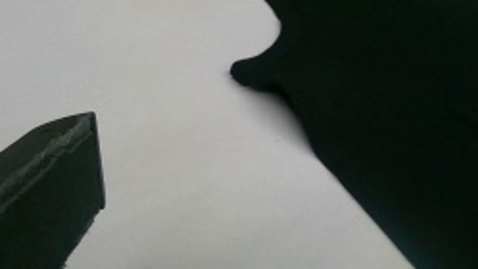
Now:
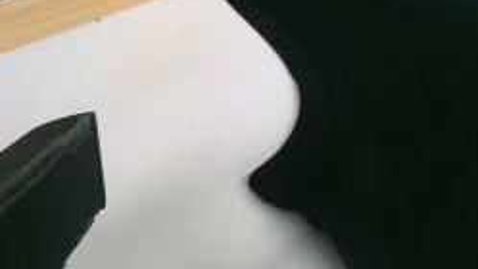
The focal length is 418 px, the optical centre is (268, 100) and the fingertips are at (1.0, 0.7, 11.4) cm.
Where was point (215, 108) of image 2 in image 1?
[211, 29]
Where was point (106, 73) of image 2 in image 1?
[125, 2]
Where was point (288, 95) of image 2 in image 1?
[273, 26]
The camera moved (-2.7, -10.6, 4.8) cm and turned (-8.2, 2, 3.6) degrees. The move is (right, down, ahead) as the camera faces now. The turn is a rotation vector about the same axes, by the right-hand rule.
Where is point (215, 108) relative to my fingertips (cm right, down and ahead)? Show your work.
Same point in image 1: (211, 29)
Lens distortion: small
Corrected for the turn = (211, 29) rotated by (8.2, -2, -3.6) degrees = (187, -31)
Shift in y = -31 - 108 = -139 px
Pixels from centre = -31 - 100 = -131 px
Depth = (focal length × move down - pixels from centre × move ahead) / shift = (418 × (-10.6) - (-131) × 4.8) / (-139) = (-4430.8 - (-628.8)) / (-139) = -3802 / (-139) = 27.4 cm
Right of the camera = (x - centre x) × depth / focal length = (215 - 268) × 27.4 / 418 = -3.5 cm
Down from the camera = (y - centre y) × depth / focal length = (108 - 100) × 27.4 / 418 = 0.5 cm
From the fingertips = (right, down, depth) - fingertips = (-3.5, 0.5, 27.4) - (1.0, 0.7, 11.4) = (-4.5, -0.2, 16.0) cm
Is that point where the fingertips would close? no
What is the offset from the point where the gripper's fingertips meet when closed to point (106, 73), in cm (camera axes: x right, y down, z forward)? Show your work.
Same point in image 1: (125, 2)
Lens distortion: small
Corrected for the turn = (125, 2) rotated by (8.2, -2, -3.6) degrees = (94, -55)
Shift in y = -55 - 73 = -128 px
Pixels from centre = -55 - 100 = -155 px
Depth = (focal length × move down - pixels from centre × move ahead) / shift = (418 × (-10.6) - (-155) × 4.8) / (-128) = (-4430.8 - (-744)) / (-128) = -3686.8 / (-128) = 28.8 cm
Right of the camera = (x - centre x) × depth / focal length = (106 - 268) × 28.8 / 418 = -11.2 cm
Down from the camera = (y - centre y) × depth / focal length = (73 - 100) × 28.8 / 418 = -1.9 cm
From the fingertips = (right, down, depth) - fingertips = (-11.2, -1.9, 28.8) - (1.0, 0.7, 11.4) = (-12.2, -2.6, 17.4) cm
Is that point where the fingertips would close? no
